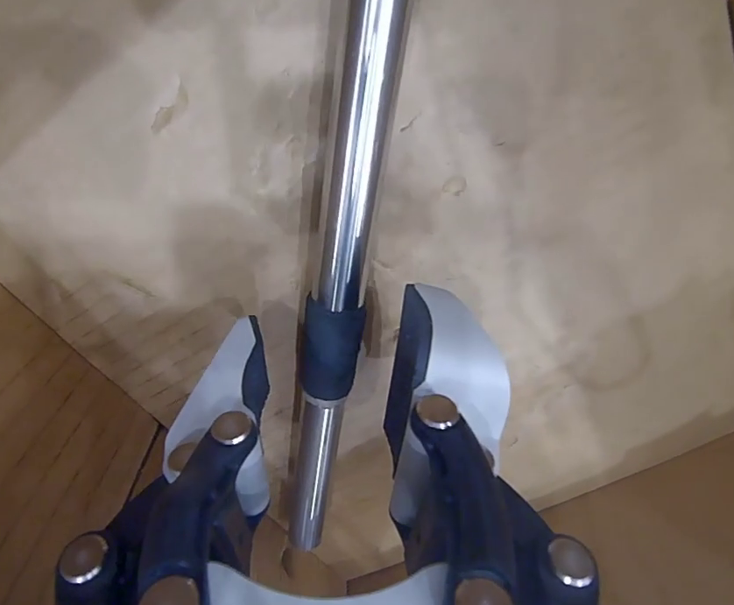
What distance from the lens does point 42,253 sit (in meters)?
0.127

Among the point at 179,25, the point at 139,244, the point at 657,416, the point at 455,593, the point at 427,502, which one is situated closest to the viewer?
the point at 455,593

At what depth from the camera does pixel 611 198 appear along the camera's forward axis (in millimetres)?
139

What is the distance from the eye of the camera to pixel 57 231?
0.124 m

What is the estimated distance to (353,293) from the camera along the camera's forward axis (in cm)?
12.1

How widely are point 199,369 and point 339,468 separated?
77mm

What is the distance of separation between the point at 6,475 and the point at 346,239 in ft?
0.363

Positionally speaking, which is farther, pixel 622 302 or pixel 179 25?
pixel 622 302

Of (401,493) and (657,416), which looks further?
(657,416)

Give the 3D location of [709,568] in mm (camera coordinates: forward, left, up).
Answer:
(158, -130, -102)

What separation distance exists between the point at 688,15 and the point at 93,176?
17.6 centimetres

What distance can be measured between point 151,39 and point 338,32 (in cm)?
4.8

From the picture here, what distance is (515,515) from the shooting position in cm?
7.6

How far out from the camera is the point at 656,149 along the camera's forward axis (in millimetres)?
133

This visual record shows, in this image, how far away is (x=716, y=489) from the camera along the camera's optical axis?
17.8 cm

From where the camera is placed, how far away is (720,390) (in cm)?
19.0

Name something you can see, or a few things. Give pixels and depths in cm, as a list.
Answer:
- steel rod (373, 58): 9.6 cm

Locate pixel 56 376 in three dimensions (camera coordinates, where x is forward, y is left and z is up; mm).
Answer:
(133, 104, -26)
